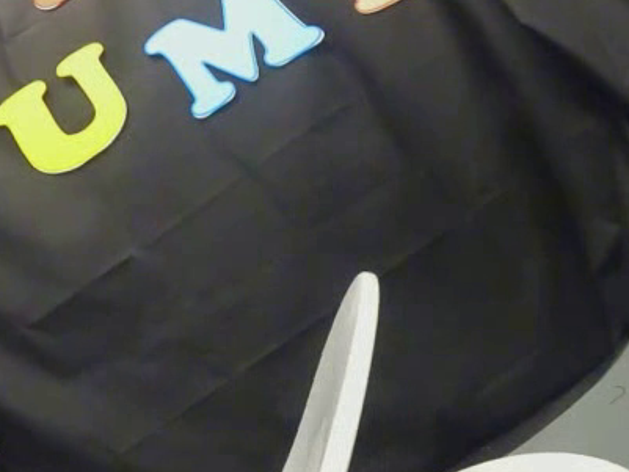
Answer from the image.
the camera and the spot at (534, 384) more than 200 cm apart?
No.
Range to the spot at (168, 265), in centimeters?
Estimated at 111.0 cm.
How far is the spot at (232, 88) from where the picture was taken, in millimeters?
Maybe 1136 mm.
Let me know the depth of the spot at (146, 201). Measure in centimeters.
The spot at (146, 201) sits about 112.3 cm away.
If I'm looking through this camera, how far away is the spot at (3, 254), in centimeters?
About 106.6 cm.
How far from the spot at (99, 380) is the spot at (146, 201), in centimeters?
It comes to 47.8 cm.
